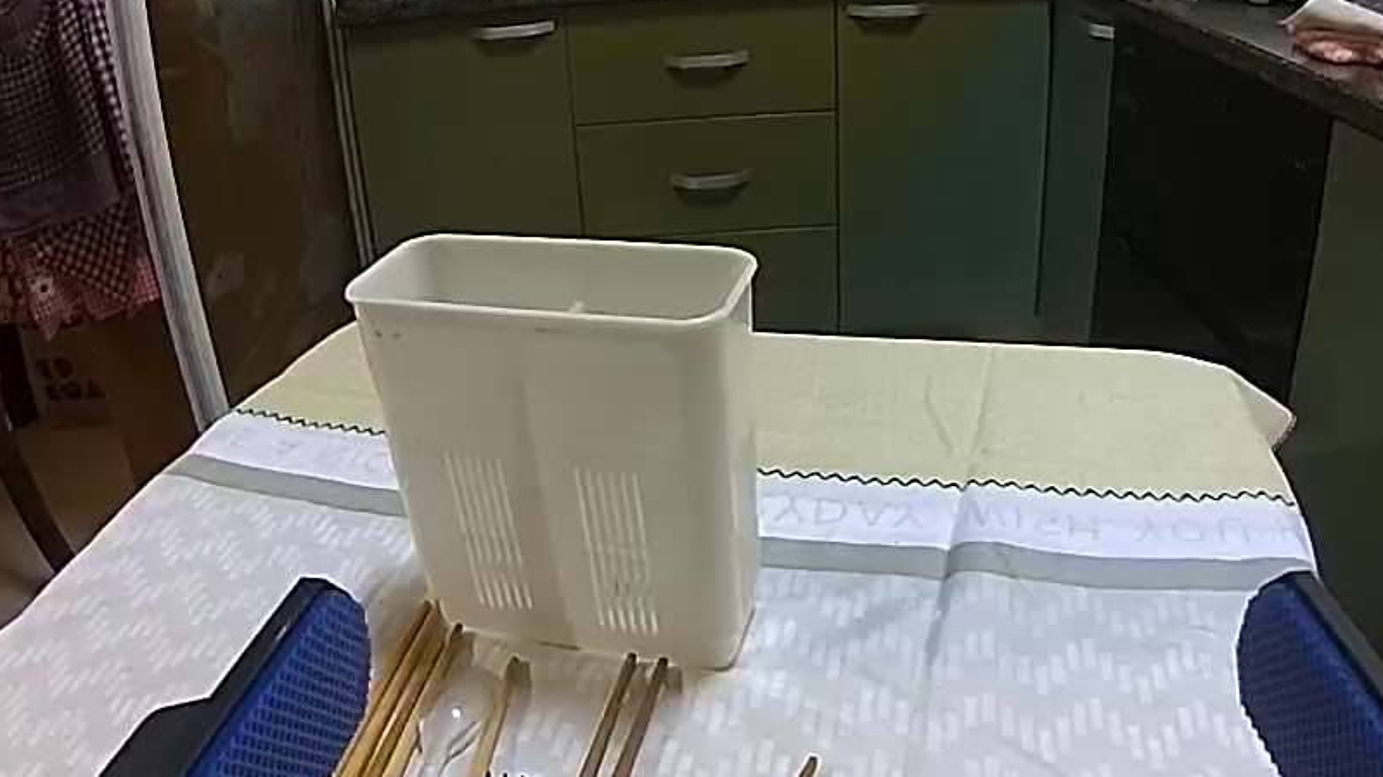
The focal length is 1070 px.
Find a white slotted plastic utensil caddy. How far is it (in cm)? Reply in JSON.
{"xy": [561, 395], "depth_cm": 35.4}
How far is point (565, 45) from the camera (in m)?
1.782
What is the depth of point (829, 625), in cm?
42.6
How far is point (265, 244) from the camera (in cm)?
142.2
